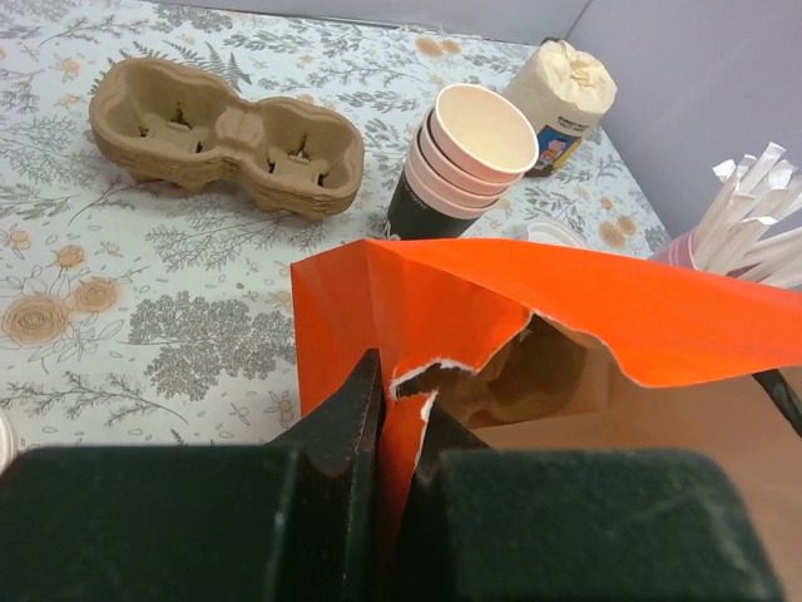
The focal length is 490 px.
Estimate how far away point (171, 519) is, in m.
0.030
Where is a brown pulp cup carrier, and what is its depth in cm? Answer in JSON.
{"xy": [168, 119], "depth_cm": 42.9}
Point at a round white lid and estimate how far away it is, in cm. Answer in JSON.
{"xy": [546, 231], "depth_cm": 55.3}
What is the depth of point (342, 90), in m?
0.571
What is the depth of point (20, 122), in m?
0.410
